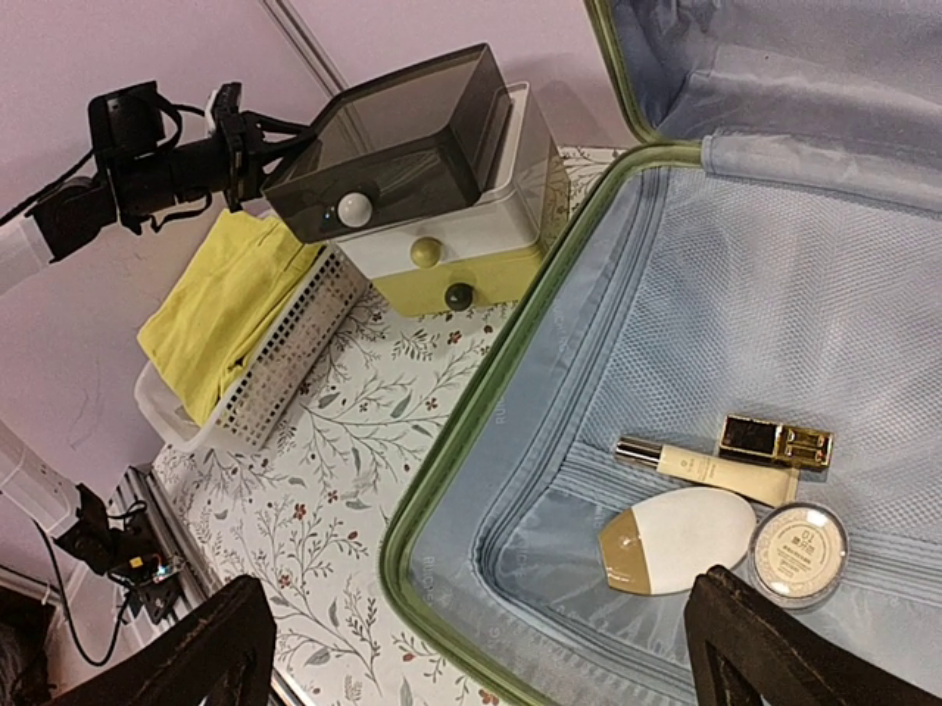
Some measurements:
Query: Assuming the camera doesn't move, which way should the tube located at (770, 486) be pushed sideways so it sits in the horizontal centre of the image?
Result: left
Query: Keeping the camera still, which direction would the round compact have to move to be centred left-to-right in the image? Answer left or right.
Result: left
